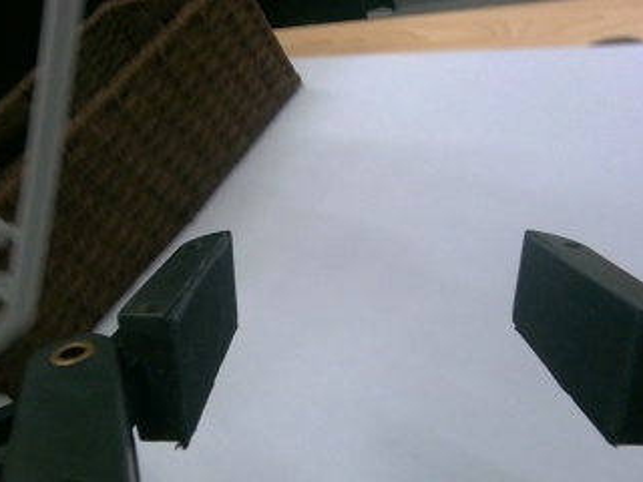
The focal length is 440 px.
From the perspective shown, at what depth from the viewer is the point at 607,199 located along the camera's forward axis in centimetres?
23.1

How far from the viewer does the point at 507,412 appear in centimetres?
19.4

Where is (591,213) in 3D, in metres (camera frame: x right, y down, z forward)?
(0.146, -0.015, 0.231)

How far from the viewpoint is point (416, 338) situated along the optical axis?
23.3 centimetres

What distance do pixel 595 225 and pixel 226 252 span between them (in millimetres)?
211

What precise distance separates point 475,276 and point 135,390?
20.3 centimetres

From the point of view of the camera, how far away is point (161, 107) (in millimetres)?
345

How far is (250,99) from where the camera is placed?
401mm

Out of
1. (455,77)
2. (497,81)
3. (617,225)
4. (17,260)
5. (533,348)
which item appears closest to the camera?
(533,348)

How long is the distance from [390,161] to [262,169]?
122 millimetres

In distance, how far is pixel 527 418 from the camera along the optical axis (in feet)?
0.621

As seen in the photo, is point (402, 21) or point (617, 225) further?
point (402, 21)

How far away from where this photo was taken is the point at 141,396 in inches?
2.85

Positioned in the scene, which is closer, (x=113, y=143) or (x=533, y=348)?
(x=533, y=348)

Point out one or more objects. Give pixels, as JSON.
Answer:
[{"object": "hanger", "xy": [39, 169]}]

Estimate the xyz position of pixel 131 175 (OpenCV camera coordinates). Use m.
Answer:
(-0.146, -0.050, 0.340)

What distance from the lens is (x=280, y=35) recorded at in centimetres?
59.2

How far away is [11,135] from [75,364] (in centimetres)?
54.2
